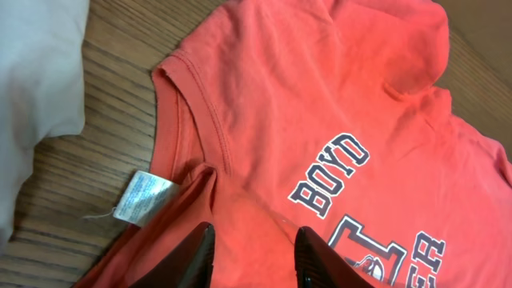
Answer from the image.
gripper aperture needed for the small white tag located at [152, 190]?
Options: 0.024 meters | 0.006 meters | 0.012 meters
0.024 meters
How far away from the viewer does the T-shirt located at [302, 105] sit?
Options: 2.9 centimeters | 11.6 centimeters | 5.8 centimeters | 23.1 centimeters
23.1 centimeters
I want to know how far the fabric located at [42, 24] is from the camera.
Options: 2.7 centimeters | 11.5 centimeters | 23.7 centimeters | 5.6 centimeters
11.5 centimeters
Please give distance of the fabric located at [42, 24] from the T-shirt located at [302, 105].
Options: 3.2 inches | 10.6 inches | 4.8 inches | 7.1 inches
7.1 inches
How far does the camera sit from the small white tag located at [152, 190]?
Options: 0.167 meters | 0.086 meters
0.167 meters
